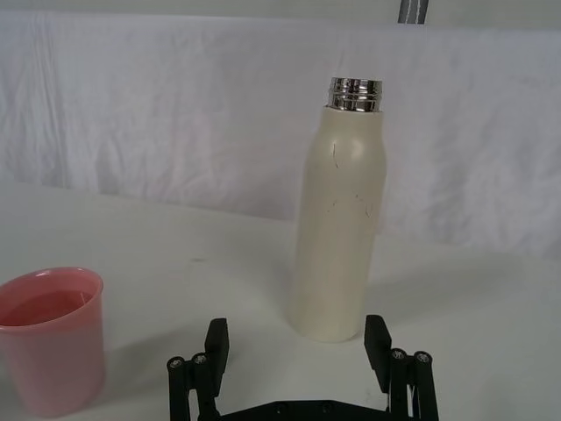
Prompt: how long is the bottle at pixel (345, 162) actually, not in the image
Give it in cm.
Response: 22.5 cm end to end.

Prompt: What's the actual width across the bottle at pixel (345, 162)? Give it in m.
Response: Just about 0.063 m.

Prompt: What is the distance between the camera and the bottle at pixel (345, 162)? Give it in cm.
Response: Maybe 25.4 cm.

